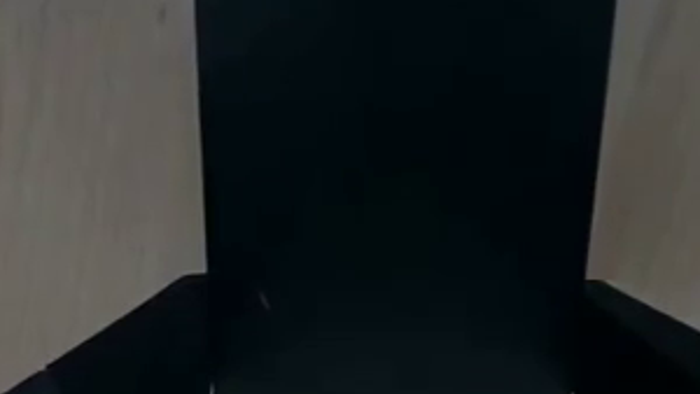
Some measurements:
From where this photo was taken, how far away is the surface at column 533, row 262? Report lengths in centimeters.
9.5 centimetres

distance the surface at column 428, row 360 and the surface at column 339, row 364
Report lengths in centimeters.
1.1 centimetres

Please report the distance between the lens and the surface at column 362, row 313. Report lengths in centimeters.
9.7 centimetres

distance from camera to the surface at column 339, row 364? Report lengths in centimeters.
9.9 centimetres

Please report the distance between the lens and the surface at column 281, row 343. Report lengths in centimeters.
9.8 centimetres

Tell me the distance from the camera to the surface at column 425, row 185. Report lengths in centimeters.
9.2 centimetres

